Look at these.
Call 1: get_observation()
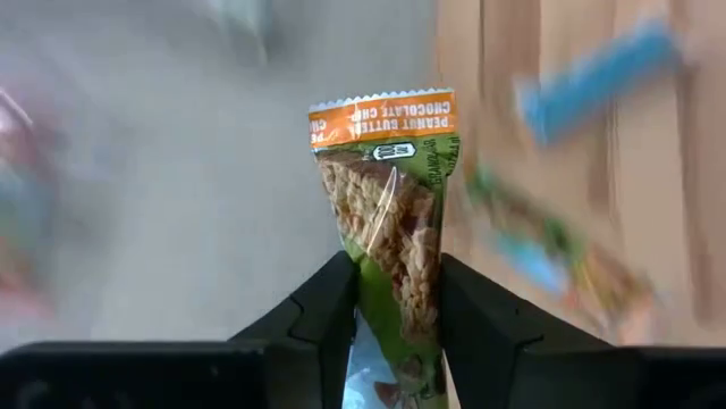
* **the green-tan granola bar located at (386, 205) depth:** 9 centimeters.
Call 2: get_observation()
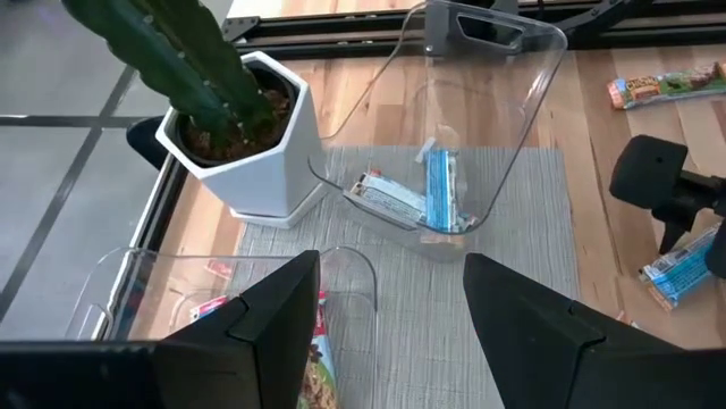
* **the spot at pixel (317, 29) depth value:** 57 centimeters.
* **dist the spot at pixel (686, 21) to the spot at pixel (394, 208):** 45 centimeters.
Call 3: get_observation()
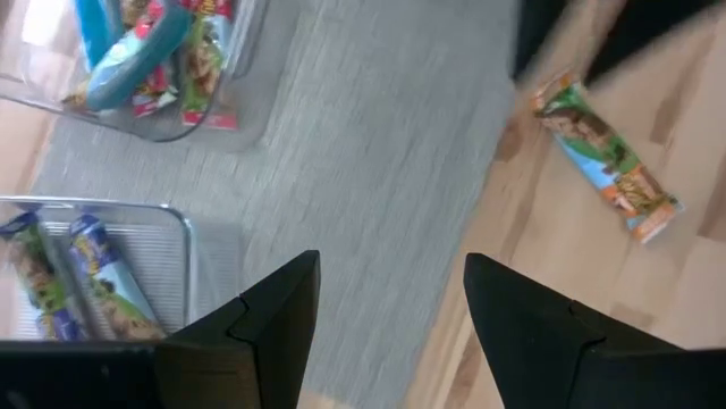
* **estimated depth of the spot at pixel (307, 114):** 30 centimeters.
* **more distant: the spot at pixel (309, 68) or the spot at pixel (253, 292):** The spot at pixel (309, 68).
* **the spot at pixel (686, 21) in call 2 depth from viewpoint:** 46 centimeters.
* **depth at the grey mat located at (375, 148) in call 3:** 30 centimeters.
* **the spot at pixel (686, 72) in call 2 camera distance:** 43 centimeters.
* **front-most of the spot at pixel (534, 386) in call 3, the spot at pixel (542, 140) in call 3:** The spot at pixel (534, 386) in call 3.
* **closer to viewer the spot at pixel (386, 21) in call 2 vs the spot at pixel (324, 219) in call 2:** The spot at pixel (324, 219) in call 2.
